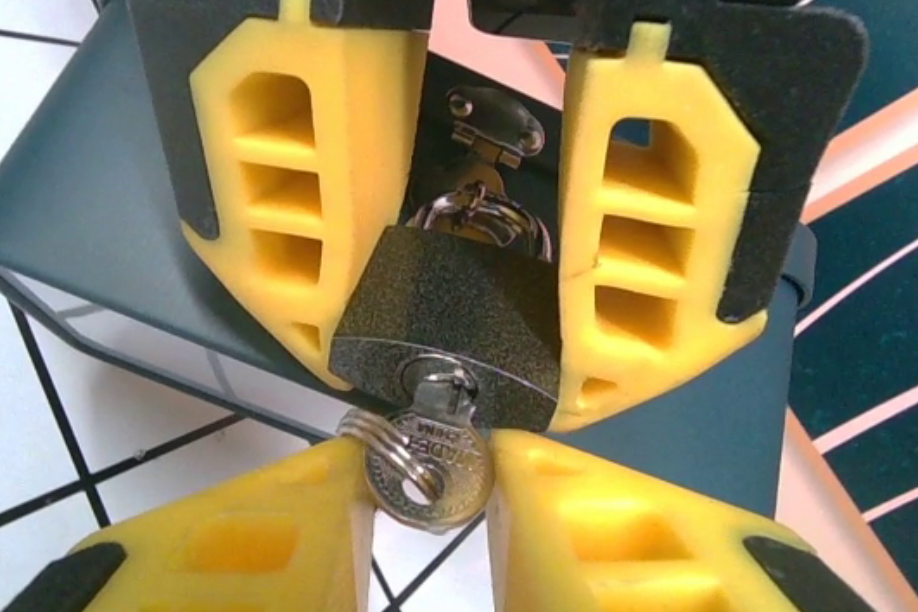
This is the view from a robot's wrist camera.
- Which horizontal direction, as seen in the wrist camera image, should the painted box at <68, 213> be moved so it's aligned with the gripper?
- Right.
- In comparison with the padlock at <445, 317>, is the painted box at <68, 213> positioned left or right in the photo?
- Left.
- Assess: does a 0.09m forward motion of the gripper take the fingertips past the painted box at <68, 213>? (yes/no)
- Yes.
